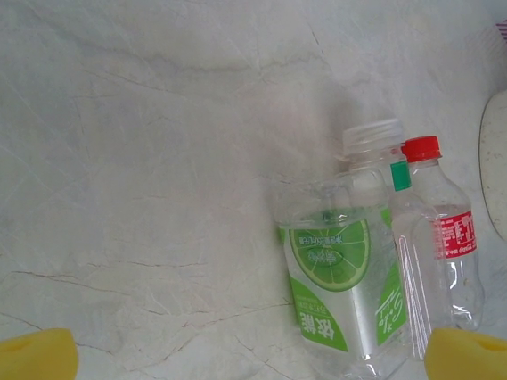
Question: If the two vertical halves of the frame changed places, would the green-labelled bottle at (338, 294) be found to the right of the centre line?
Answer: no

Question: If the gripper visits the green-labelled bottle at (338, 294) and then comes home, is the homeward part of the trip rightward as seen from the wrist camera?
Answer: no

